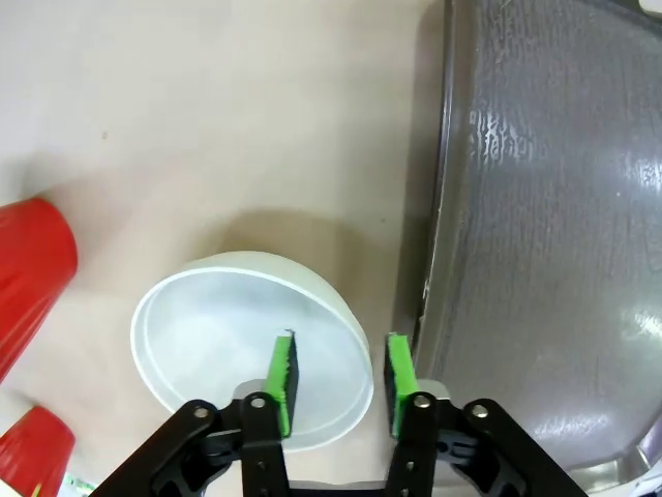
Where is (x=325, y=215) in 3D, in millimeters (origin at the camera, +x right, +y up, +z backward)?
(-3, 19, -174)

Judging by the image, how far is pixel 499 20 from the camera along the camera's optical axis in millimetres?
125

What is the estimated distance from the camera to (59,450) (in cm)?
27.5

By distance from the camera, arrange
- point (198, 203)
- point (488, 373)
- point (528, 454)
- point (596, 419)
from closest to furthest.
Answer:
point (528, 454) → point (198, 203) → point (488, 373) → point (596, 419)

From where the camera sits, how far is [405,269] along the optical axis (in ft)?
0.60

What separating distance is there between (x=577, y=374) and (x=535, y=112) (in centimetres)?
17.4

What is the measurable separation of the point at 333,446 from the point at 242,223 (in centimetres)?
18.0

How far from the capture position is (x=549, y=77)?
13.2 cm

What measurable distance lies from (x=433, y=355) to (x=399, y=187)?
99 millimetres

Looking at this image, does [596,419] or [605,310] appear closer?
[605,310]

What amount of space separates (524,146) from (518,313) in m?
0.09

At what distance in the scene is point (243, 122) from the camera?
0.516ft

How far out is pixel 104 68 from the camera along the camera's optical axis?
14.6 cm

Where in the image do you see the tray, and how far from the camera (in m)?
(548,207), 0.159 m

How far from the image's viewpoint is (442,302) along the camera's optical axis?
0.19 meters

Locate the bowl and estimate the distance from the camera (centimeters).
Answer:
[218,322], 19.6 centimeters

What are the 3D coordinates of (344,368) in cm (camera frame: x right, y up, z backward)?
(0.6, -5.4, -17.6)

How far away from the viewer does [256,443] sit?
8.3 cm

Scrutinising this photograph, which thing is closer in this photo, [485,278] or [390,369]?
[390,369]
